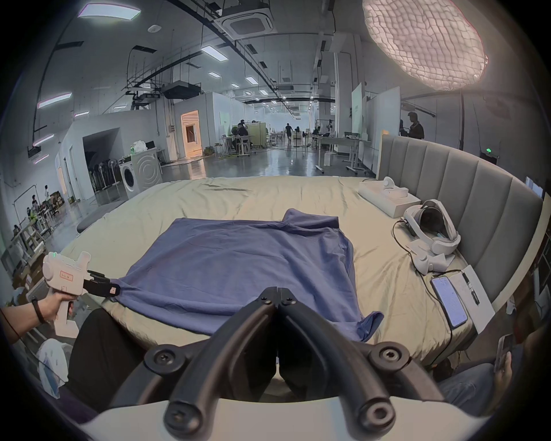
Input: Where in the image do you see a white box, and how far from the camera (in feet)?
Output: (384, 194), 2 feet
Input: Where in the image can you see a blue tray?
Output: This photo doesn't show any blue tray.
